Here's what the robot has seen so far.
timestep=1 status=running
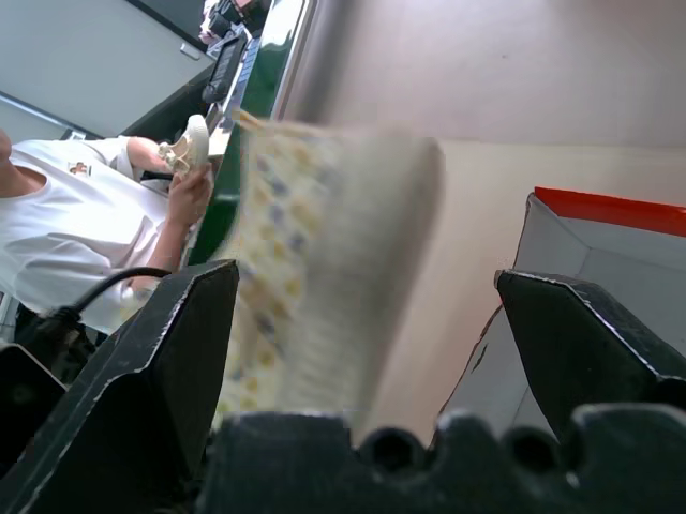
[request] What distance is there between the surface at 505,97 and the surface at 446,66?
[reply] About 80 mm apart.
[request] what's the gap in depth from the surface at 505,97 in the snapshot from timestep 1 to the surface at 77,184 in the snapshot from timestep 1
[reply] The surface at 77,184 in the snapshot from timestep 1 sits 585 mm further back.
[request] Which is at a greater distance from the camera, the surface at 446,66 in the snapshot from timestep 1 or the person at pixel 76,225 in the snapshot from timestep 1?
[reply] The person at pixel 76,225 in the snapshot from timestep 1 sits farther back.
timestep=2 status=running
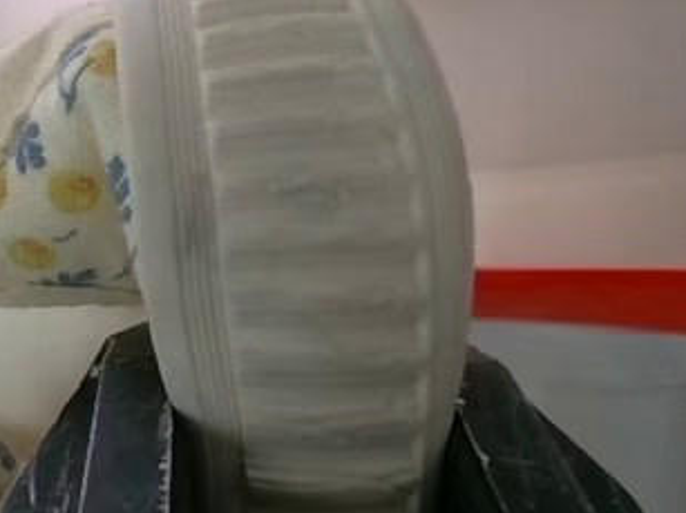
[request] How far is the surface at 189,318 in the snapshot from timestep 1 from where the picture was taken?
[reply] About 69 mm.
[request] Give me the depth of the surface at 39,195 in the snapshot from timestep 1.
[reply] I'd say 871 mm.
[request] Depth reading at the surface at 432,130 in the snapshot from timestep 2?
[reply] Depth: 69 mm.
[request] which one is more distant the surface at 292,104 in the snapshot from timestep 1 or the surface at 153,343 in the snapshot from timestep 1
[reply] The surface at 292,104 in the snapshot from timestep 1 is more distant.
